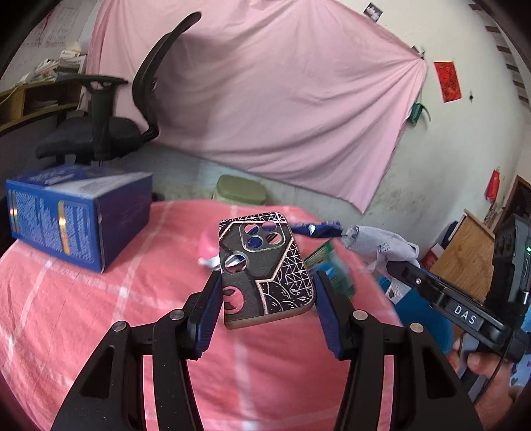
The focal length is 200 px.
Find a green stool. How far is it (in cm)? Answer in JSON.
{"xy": [231, 189], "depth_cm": 88.0}
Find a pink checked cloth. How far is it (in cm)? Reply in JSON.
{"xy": [271, 376], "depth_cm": 12.5}
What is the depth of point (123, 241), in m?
0.181
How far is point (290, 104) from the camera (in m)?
0.848
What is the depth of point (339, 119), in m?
0.886
